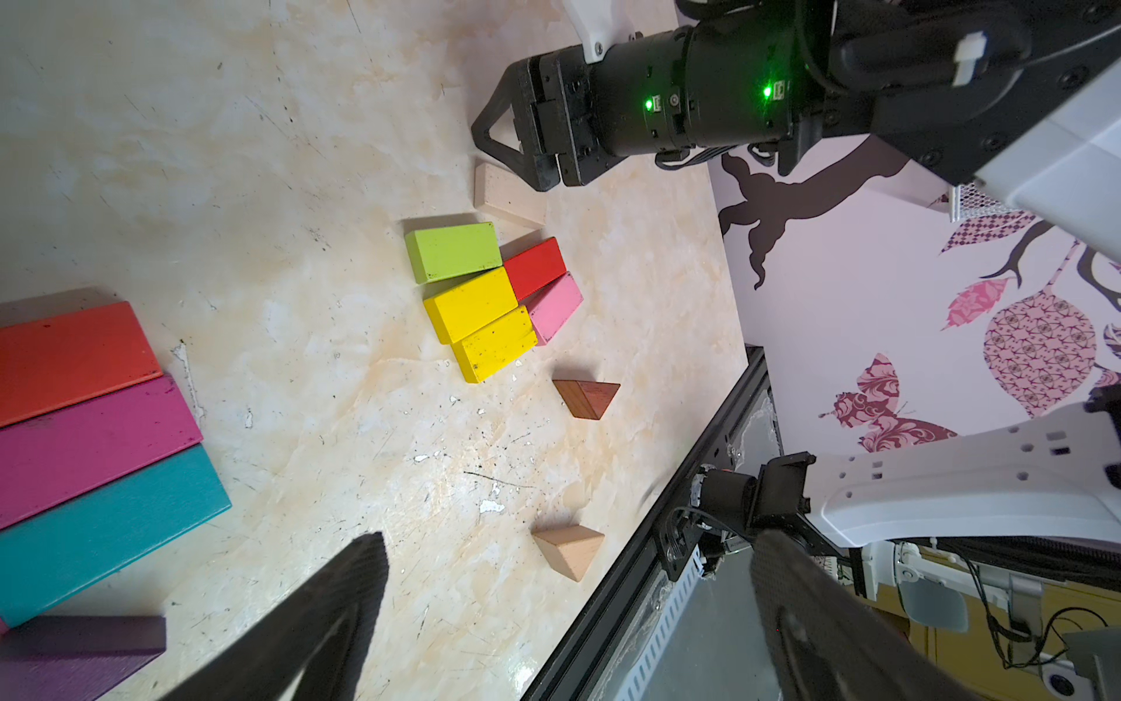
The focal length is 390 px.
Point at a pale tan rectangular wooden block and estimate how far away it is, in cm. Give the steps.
Location: (507, 200)
Edges: (473, 182), (545, 209)
Span in the image = sqrt((545 - 473)^2 + (209 - 182)^2) = 77 px
True span: about 6.1 cm
Depth = focal length * true span / span in the image = 390 * 6.1 / 77 = 30.9 cm
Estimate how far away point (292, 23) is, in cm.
20.5
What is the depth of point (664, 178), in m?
0.487
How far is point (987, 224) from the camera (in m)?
0.483
